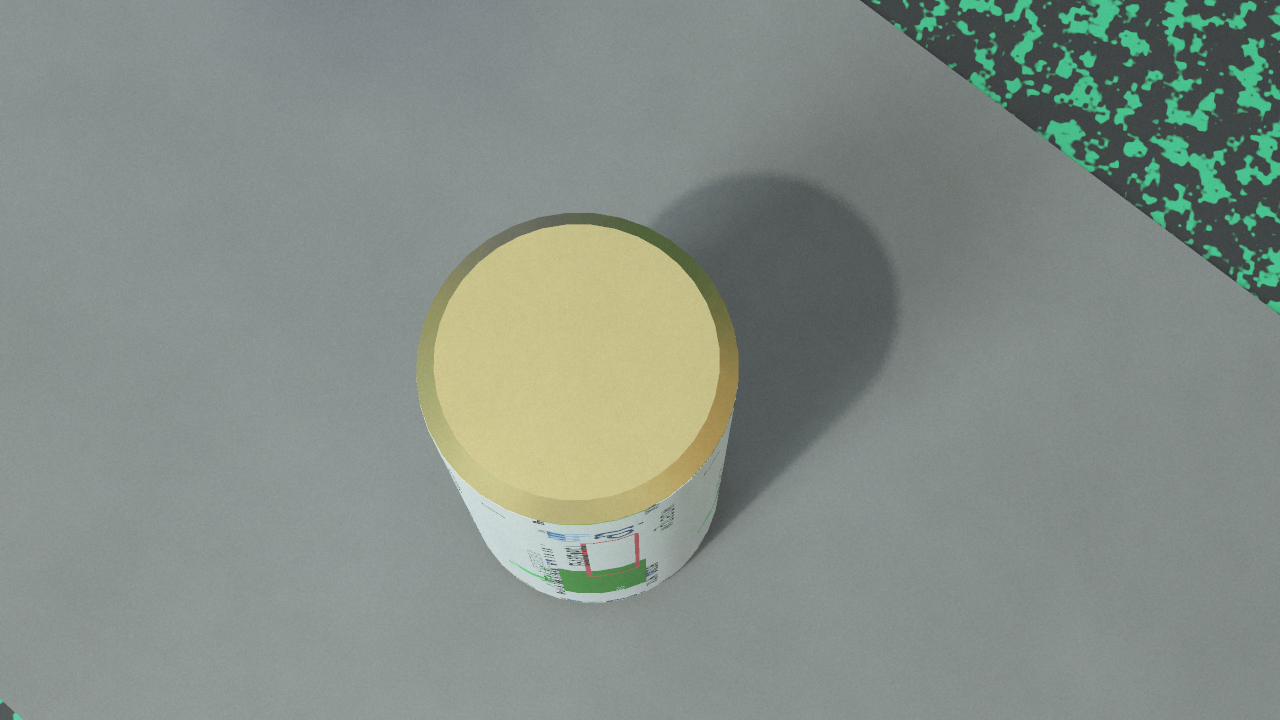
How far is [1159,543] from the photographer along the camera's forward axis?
0.49 m

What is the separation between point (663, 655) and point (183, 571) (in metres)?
0.13

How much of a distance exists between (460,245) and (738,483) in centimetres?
10.1

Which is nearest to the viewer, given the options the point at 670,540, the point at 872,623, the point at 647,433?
the point at 647,433

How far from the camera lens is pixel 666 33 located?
1.729ft

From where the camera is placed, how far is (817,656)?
480 mm

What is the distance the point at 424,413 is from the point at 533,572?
8.5cm

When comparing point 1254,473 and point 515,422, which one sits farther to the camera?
point 1254,473

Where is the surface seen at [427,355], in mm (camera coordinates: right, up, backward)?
(-43, 1, -377)

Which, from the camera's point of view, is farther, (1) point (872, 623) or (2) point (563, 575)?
(1) point (872, 623)

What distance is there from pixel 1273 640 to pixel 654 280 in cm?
21.0

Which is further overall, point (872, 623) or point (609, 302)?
point (872, 623)

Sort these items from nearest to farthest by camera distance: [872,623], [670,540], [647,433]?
[647,433] < [670,540] < [872,623]

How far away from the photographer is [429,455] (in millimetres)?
495

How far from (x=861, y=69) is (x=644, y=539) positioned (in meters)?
0.18

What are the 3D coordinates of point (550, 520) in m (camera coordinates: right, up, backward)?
(-0.018, -0.032, -0.370)

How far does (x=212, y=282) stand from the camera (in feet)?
1.67

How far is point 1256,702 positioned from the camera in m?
0.48

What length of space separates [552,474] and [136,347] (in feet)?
0.60

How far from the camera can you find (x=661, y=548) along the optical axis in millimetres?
428

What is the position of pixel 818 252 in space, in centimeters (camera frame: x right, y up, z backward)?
(4.9, 3.0, -50.9)

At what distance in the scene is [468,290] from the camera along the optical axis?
379 mm

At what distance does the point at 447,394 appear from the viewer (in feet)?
1.22
